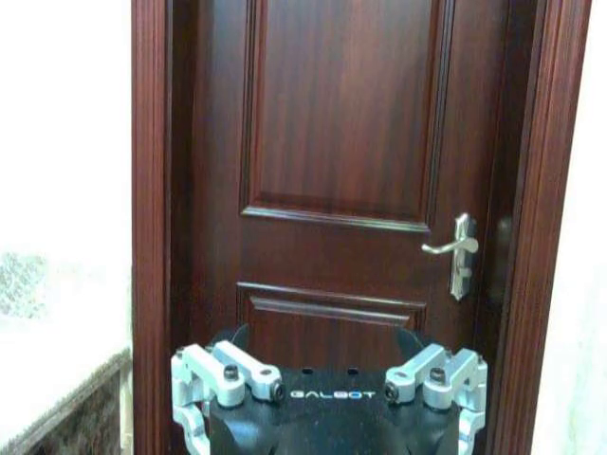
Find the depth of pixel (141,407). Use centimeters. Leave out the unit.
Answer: 60.9
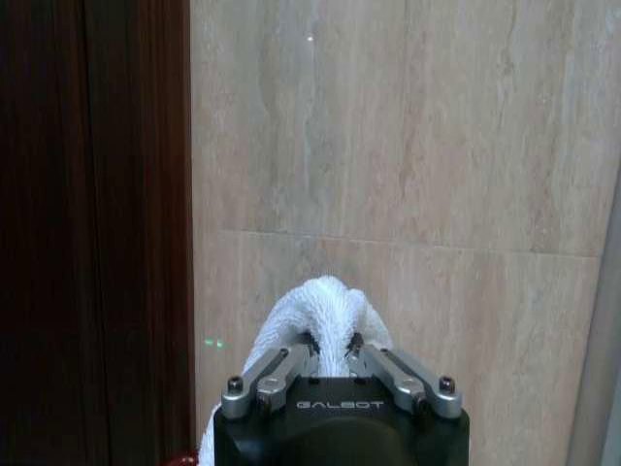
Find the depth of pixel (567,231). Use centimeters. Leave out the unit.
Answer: 32.1
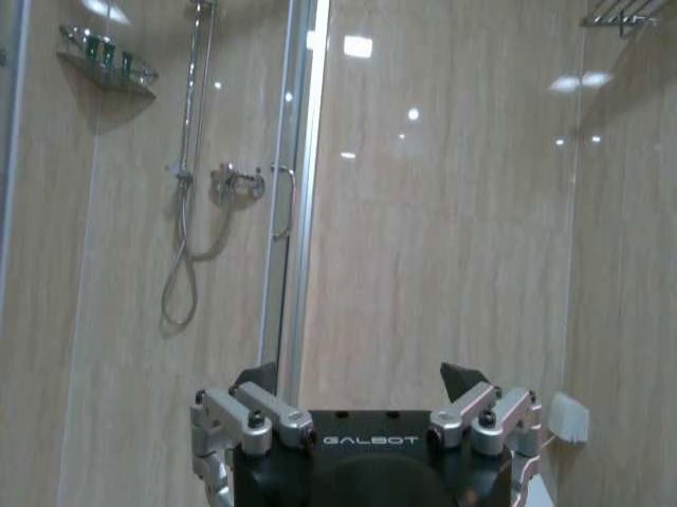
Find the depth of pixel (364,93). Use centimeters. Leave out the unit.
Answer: 136.4
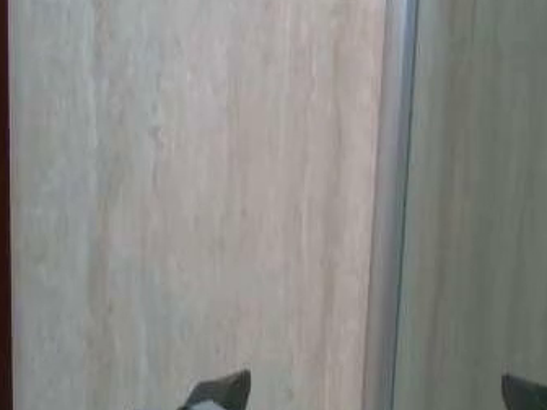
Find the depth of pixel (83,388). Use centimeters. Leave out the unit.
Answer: 60.1
